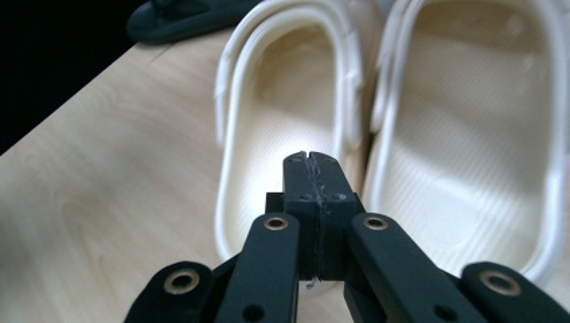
- How far into the scene is pixel (x=156, y=172), counting from the camera (cm)? No need to be exact.
- 28 cm
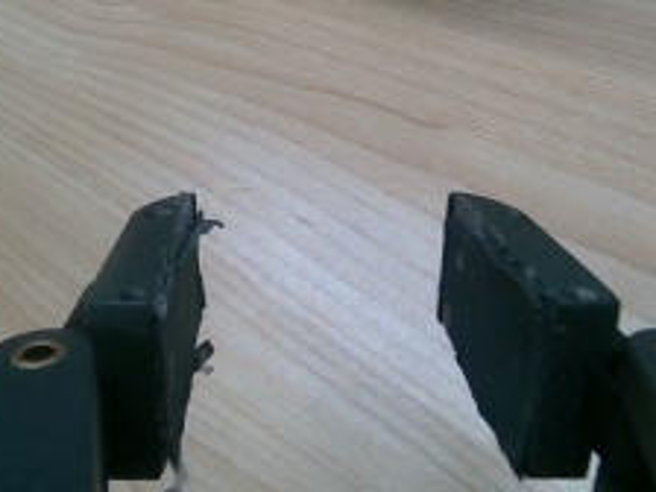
- How far into the scene is pixel (x=560, y=60), counting from the camera (cm)? No need to be exact.
- 20 cm
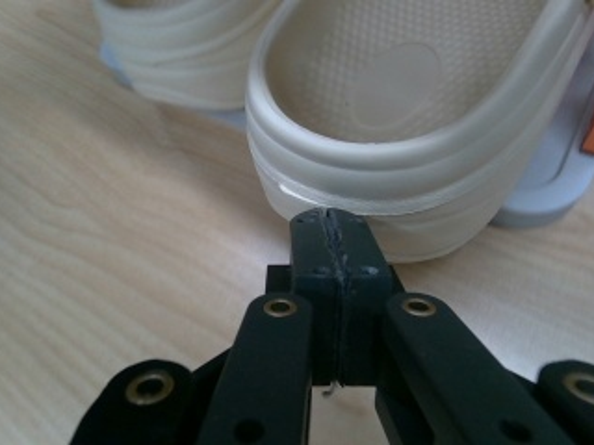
- How far into the scene is pixel (x=526, y=80), counting from the camera (cm)? No need to be exact.
- 8 cm
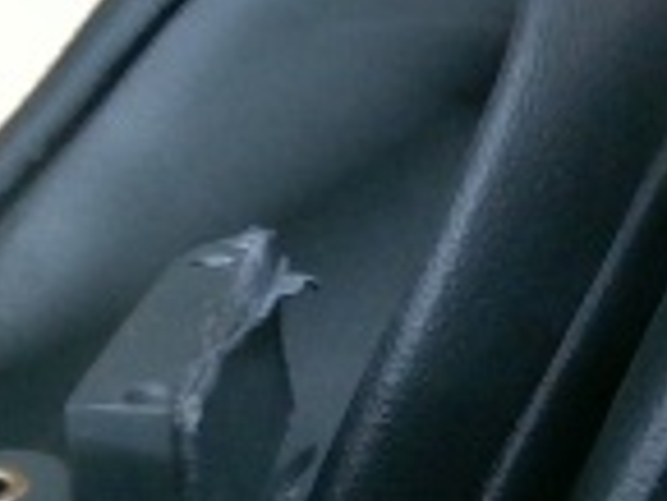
- How far into the scene is pixel (x=503, y=199), counting from the camera (cm)? No need to be exact.
- 9 cm
